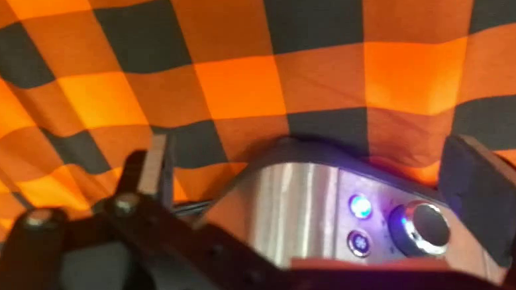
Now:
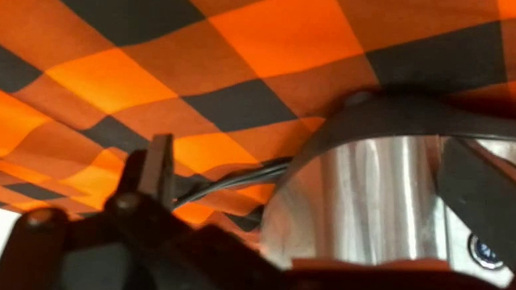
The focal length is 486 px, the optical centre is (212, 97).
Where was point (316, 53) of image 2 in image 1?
[255, 107]
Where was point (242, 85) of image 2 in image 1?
[197, 124]
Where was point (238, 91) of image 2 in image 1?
[193, 128]
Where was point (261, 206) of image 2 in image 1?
hidden
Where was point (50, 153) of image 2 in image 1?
[19, 154]
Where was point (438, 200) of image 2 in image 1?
[314, 216]
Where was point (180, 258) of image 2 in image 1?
on the gripper
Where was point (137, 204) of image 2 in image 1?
on the gripper
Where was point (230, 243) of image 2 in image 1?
on the gripper
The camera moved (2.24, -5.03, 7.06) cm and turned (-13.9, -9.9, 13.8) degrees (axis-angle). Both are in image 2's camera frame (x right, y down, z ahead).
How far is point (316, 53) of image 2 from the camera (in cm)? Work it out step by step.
Same point in image 1: (255, 107)
Lens distortion: small
Without the rotation = (255, 107) rotated by (13.9, 9.9, -13.8) degrees = (330, -35)
Disparity in y = -35 - 53 = -88 px
Pixels from centre = -35 - 97 = -132 px
Depth = (focal length * move down - pixels from centre * move ahead) / disparity = (486 * (-5.03) - (-132) * 7.06) / (-88) = (-2444.58 - (-931.92)) / (-88) = -1512.66 / (-88) = 17.2 cm
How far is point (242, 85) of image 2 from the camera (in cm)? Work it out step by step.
Same point in image 1: (197, 124)
Lens distortion: small
Without the rotation = (197, 124) rotated by (13.9, 9.9, -13.8) degrees = (274, -2)
Disparity in y = -2 - 85 = -87 px
Pixels from centre = -2 - 97 = -99 px
Depth = (focal length * move down - pixels from centre * move ahead) / disparity = (486 * (-5.03) - (-99) * 7.06) / (-87) = (-2444.58 - (-698.94)) / (-87) = -1745.64 / (-87) = 20.1 cm
